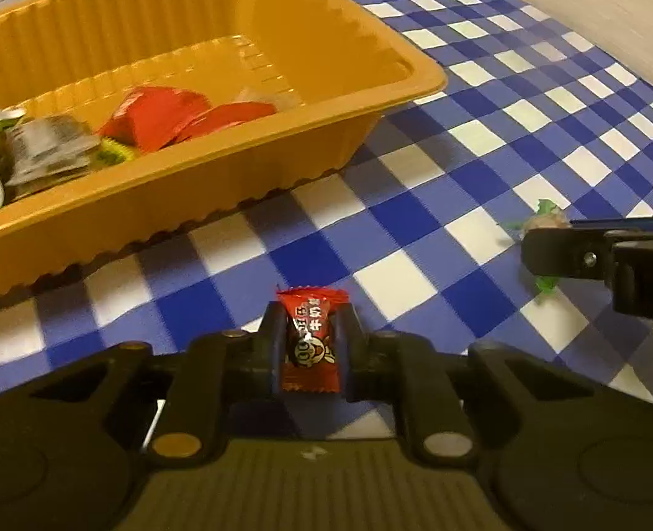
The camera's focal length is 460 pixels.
1. Which one is more in the foreground, the surface at (26,84) or the surface at (211,27)?
The surface at (26,84)
2. I want to know how far the surface at (203,249) is from the camera.
205 mm
3. Compare the depth of the surface at (591,95) and the surface at (478,493); which is closer to the camera?
The surface at (478,493)
4. whats closer to the camera the surface at (423,394) or the surface at (573,316)
The surface at (423,394)
